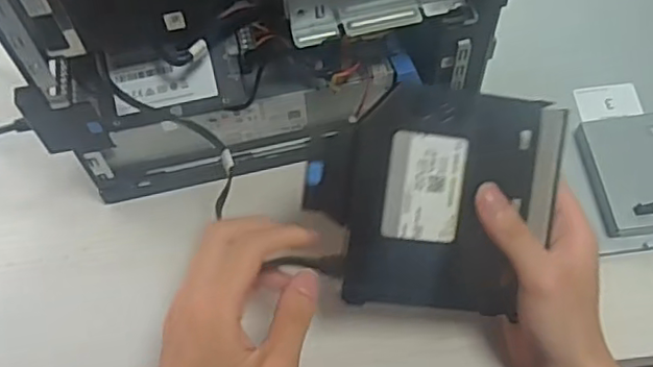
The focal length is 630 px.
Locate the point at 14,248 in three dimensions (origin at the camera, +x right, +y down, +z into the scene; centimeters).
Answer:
(-24.2, 5.0, 49.2)

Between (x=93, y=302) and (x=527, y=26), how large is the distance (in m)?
0.44

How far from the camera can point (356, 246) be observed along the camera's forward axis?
379mm

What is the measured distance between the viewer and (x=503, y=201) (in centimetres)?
38.0

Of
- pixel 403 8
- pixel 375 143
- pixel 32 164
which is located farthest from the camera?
pixel 32 164

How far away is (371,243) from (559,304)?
112mm

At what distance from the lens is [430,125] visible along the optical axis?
0.38 metres

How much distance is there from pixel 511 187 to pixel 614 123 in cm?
15.6

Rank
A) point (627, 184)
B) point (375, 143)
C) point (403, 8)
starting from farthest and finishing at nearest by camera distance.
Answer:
point (627, 184), point (403, 8), point (375, 143)

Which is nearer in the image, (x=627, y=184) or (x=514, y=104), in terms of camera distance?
(x=514, y=104)

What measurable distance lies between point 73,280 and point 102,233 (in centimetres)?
4.2

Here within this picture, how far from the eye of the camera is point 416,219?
0.39 meters

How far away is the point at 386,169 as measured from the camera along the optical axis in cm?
37.8

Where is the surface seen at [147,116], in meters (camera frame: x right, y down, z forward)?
(-0.122, -0.046, 0.433)

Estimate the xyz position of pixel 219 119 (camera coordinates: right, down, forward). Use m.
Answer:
(-0.080, -0.048, 0.475)

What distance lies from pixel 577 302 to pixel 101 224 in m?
0.35

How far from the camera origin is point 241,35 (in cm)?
44.7

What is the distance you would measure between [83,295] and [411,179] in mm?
276

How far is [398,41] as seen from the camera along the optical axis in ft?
1.57

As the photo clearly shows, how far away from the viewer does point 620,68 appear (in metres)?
0.56

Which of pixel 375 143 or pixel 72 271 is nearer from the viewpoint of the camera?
pixel 375 143

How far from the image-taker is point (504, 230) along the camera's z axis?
0.37 m

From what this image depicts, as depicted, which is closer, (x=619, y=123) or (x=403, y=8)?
(x=403, y=8)
